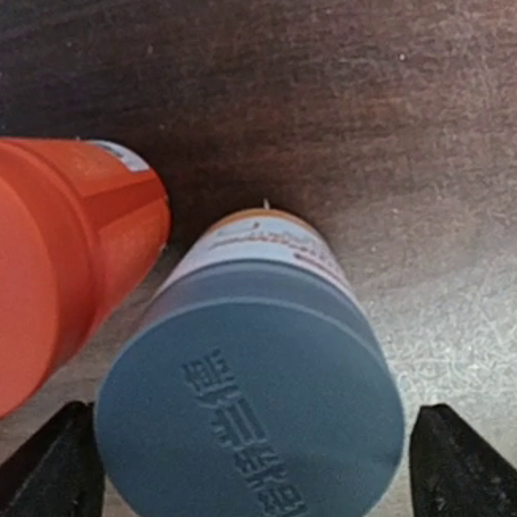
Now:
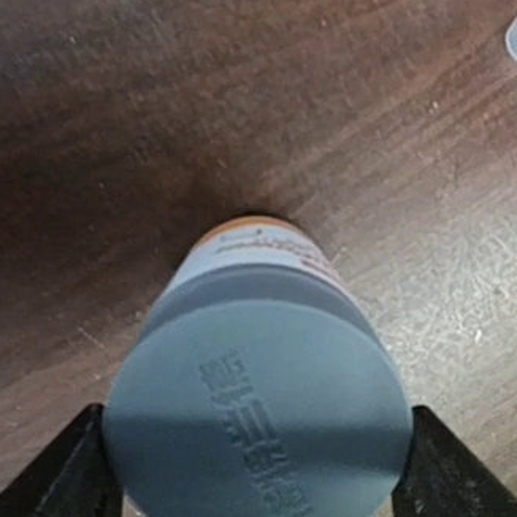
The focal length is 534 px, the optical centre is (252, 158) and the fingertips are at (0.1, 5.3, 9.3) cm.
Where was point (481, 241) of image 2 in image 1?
out of view
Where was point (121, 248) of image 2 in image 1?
[395, 274]
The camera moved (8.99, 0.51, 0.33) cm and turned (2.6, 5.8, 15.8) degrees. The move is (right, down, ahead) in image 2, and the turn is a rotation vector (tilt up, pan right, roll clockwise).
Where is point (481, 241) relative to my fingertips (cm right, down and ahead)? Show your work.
In image 1: out of view, so can't triangulate
Estimated depth ~ 19.5 cm
Right of the camera ~ 9.0 cm
Down from the camera ~ 3.3 cm
From the fingertips = (right, down, depth) - fingertips = (9.0, 3.3, 19.5) - (0.1, 5.3, 9.3) = (8.9, -2.0, 10.2) cm
Is that point where the fingertips would close? no
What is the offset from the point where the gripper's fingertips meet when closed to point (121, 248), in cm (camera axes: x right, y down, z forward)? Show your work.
In image 1: (395, 274)
Lens distortion: small
Corrected for the turn = (395, 274) rotated by (-2.6, -5.8, -15.8) degrees = (369, 261)
Parallax in x = 369 - 121 = 248 px
Pixels from centre = 369 - 252 = 117 px
Depth = (focal length * move right - pixels from centre * move ahead) / parallax = (534 * 8.99 - 117 * 0.33) / 248 = (4800.66 - 38.61) / 248 = 4762.05 / 248 = 19.2 cm
Right of the camera ~ -4.9 cm
Down from the camera ~ 3.3 cm
From the fingertips = (right, down, depth) - fingertips = (-4.9, 3.3, 19.2) - (0.1, 5.3, 9.3) = (-5.0, -2.0, 9.9) cm
Is that point where the fingertips would close? no
